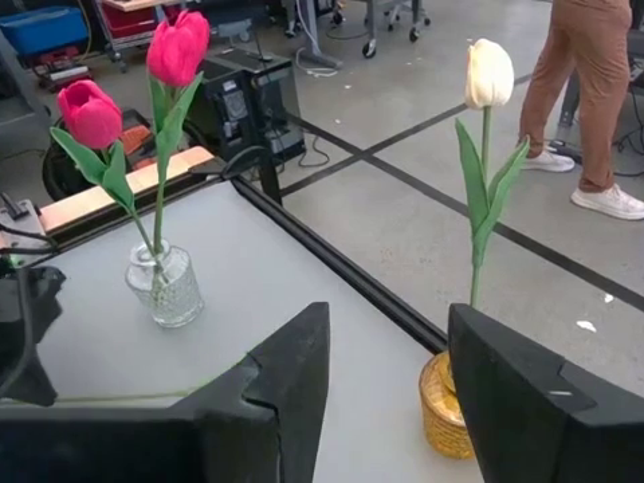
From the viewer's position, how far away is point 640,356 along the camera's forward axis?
4.331 feet

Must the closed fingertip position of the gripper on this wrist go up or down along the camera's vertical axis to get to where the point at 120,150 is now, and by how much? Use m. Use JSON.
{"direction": "up", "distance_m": 0.085}

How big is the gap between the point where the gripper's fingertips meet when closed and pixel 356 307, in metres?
0.412

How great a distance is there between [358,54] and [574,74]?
1.909 metres

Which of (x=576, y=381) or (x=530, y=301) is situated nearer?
(x=576, y=381)

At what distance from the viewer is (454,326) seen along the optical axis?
0.323ft

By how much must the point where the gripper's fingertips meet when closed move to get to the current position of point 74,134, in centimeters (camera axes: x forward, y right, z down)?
(18.1, -17.7, -8.8)

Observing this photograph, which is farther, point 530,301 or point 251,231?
point 530,301

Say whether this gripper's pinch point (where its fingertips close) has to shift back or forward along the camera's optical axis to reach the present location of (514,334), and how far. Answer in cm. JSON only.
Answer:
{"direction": "back", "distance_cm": 2.5}

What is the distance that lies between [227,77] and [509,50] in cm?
251.7

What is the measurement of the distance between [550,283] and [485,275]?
24.4cm

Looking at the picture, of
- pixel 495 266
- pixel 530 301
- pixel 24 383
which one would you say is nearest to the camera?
pixel 24 383

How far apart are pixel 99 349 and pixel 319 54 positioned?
137.49 inches

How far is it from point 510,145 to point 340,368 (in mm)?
2278

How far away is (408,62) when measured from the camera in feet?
11.373

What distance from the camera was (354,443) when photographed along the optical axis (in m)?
0.394

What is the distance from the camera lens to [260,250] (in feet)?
2.015

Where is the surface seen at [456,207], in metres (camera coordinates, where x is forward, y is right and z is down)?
(2.007, 0.636, -0.161)

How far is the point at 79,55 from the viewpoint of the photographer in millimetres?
3852

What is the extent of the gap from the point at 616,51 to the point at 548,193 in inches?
26.38

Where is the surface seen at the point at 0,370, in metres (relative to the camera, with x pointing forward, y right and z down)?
(0.368, -0.261, 0.106)

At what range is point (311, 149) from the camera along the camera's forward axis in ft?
8.462

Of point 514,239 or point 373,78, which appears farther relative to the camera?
point 373,78

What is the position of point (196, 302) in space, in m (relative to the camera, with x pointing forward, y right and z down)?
(0.536, -0.151, 0.074)

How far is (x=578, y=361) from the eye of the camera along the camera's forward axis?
4.389 feet

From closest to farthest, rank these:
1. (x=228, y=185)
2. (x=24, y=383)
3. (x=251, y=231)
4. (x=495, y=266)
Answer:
(x=24, y=383)
(x=251, y=231)
(x=228, y=185)
(x=495, y=266)

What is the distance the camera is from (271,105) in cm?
232.7
